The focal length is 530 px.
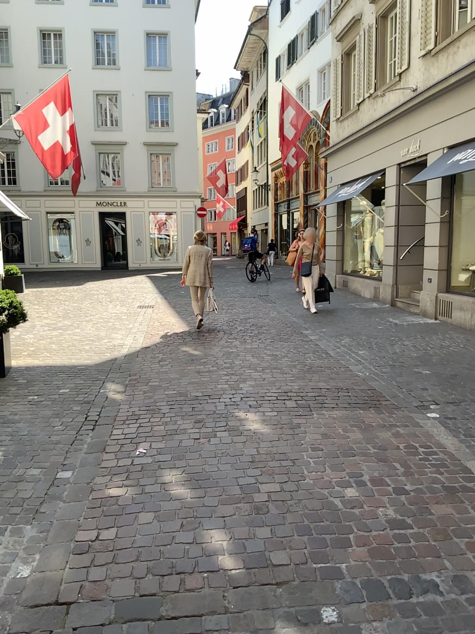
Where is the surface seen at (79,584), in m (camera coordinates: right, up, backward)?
(-0.72, -1.22, -2.40)

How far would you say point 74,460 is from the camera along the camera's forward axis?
3.69 metres

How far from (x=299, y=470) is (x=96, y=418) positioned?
6.29 ft

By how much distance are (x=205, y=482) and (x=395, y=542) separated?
3.92ft

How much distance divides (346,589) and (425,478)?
1306 mm

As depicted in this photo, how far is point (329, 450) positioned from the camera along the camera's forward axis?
3.78m

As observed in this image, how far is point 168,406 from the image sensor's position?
188 inches

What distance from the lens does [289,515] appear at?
2.92 m

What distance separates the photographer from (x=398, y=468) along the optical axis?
352cm

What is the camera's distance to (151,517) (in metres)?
2.93

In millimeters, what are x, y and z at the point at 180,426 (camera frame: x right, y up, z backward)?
(-471, -901, -4297)

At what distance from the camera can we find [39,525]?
9.52 ft

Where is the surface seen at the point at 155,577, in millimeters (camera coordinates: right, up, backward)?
(-381, -1205, -2432)

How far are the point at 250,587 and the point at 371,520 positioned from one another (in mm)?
858

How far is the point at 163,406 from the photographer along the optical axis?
4.79 meters

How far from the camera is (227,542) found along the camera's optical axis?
2678mm
